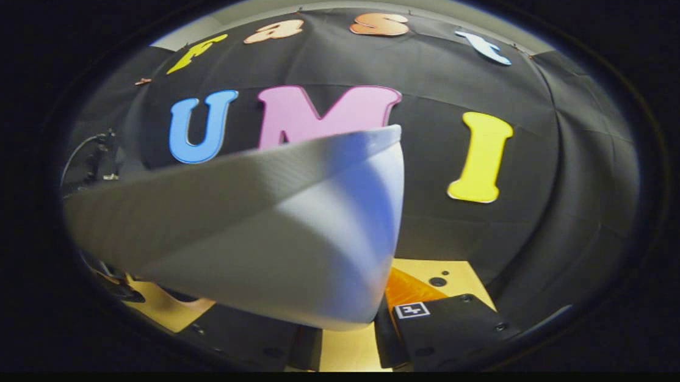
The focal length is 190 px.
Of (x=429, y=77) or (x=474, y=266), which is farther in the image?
(x=474, y=266)

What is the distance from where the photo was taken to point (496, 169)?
0.360 m

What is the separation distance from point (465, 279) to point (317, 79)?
76.0 cm

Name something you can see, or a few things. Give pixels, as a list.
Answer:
- white squeeze tube (273, 234)

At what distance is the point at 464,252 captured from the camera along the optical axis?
0.459m

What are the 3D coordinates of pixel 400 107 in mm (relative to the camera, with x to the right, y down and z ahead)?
(137, -222, 366)

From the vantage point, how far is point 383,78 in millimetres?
350

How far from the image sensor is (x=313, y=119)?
1.316 ft

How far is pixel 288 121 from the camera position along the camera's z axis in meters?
0.410

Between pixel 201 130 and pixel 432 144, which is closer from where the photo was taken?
pixel 432 144

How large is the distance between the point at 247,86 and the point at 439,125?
543 mm

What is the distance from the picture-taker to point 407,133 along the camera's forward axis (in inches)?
15.05

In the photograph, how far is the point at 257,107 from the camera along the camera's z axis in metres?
0.418

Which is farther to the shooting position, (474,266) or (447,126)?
(474,266)

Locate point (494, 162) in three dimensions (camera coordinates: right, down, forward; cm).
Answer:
(42.0, -9.9, 35.5)

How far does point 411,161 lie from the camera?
40.0 centimetres

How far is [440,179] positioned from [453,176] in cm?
3.8

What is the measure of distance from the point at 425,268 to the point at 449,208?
0.223 meters
